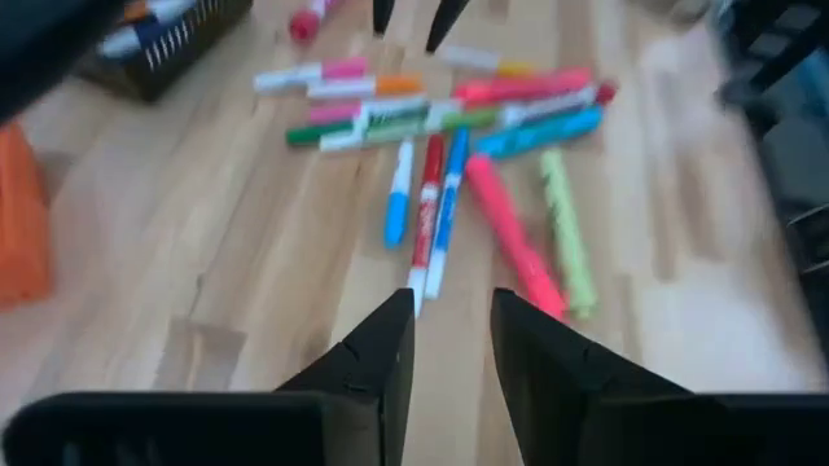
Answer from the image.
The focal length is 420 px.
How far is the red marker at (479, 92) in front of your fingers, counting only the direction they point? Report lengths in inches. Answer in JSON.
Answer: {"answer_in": 9.6}
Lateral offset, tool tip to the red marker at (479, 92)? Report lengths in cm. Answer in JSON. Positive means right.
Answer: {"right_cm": 3.7}
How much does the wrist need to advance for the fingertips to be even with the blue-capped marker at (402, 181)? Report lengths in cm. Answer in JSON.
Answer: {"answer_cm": 17.4}
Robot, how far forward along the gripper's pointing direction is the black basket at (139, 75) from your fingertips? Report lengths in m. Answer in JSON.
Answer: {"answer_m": 0.177}
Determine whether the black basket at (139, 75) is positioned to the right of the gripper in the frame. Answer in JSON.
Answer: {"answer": false}
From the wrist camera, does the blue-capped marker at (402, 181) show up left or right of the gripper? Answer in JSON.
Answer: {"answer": "left"}
